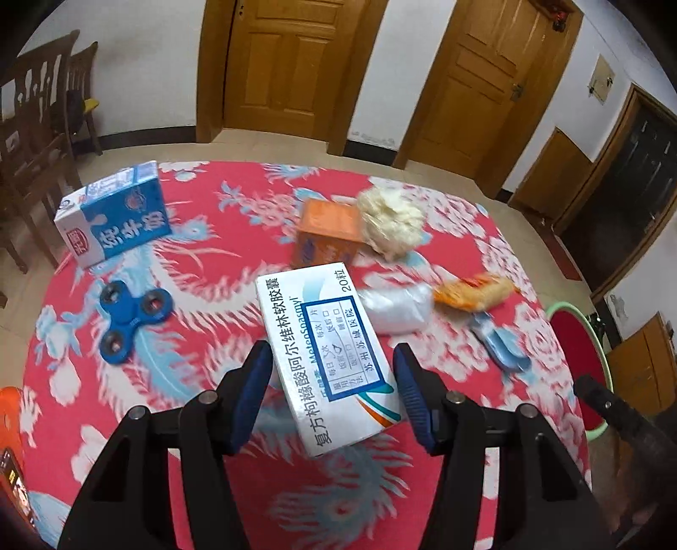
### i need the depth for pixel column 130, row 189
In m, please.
About 0.151 m.

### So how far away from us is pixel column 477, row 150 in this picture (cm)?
It's 173.0 cm away.

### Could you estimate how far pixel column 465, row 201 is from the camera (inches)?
14.9 in from the camera.

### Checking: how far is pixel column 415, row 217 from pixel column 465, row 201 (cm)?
About 23.0 cm apart.

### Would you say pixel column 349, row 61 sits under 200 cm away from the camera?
yes

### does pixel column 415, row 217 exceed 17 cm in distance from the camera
yes

